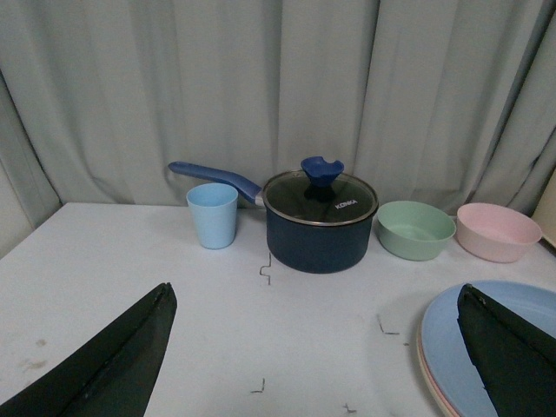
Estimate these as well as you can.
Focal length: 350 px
Tell me: right or left, which way does the small pink bowl located at x=502, y=242 have to move to be centred across the width of the photo? left
Taking the small pink bowl located at x=502, y=242 as the reference point, is the green bowl located at x=413, y=230 to the right or to the left in the picture? left
From what you can see, is the green bowl located at x=413, y=230 too wide to fit between fingers opened to 27 centimeters? True or false? False.
